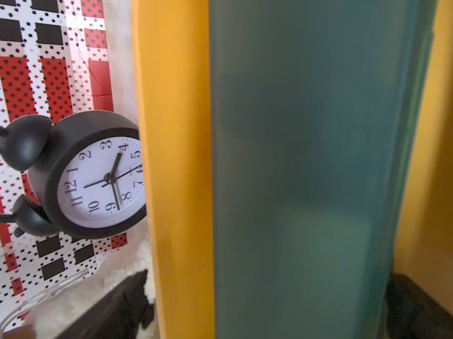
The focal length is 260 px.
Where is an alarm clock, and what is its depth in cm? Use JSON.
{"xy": [79, 158], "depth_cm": 17.7}
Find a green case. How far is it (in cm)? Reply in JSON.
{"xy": [322, 19], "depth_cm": 6.8}
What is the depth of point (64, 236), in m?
0.321
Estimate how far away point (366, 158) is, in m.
0.069
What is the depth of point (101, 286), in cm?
19.8
